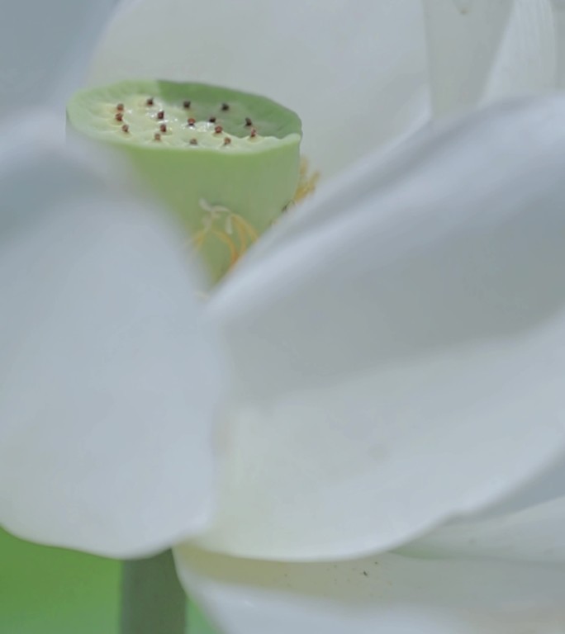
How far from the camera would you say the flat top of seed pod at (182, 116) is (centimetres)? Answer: 26.9cm
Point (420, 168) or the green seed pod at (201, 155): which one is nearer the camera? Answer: point (420, 168)
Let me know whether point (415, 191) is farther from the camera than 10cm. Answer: yep
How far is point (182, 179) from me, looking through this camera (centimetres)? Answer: 23.9cm
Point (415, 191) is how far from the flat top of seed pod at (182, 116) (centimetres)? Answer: 8.4cm
